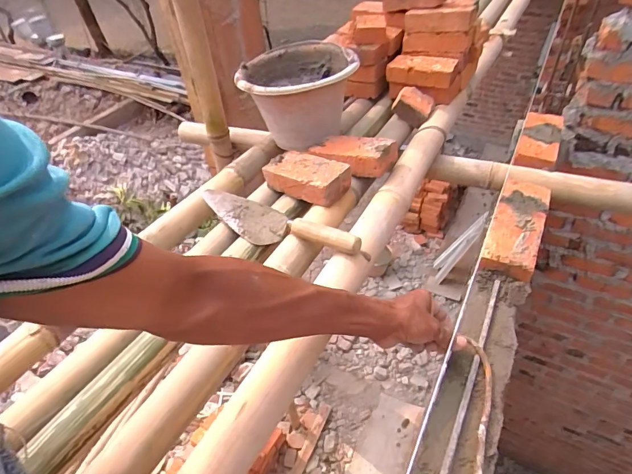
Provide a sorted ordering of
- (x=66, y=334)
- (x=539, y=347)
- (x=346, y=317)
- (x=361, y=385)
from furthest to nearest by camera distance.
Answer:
(x=361, y=385) > (x=539, y=347) > (x=66, y=334) > (x=346, y=317)

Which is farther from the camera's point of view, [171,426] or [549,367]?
[549,367]

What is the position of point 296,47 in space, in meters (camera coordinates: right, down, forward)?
(-0.045, -0.438, 0.907)

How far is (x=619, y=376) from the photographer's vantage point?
4.668 feet

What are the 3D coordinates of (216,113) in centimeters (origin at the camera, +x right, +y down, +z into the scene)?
(-25.5, -31.5, 100.5)

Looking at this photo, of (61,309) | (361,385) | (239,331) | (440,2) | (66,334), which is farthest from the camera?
(361,385)

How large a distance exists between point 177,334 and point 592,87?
1.074m

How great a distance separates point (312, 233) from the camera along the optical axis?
0.603 metres

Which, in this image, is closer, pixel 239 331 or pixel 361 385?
pixel 239 331

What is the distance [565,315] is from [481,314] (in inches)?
38.12

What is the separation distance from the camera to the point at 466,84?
3.288 feet

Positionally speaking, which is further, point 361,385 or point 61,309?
point 361,385

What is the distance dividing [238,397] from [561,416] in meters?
1.812

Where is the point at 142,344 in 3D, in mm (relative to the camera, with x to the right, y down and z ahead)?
(-233, 143, 526)

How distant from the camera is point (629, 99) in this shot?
91.3cm

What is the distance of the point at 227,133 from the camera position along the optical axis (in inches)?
41.89

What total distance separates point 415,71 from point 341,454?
209.7 cm

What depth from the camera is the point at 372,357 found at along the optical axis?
2.694 metres

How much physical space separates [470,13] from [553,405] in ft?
5.287

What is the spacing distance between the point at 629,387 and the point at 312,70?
156.3cm

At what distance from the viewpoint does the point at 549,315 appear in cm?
138.6

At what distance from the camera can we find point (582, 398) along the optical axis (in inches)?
62.05

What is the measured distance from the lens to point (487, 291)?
2.082ft
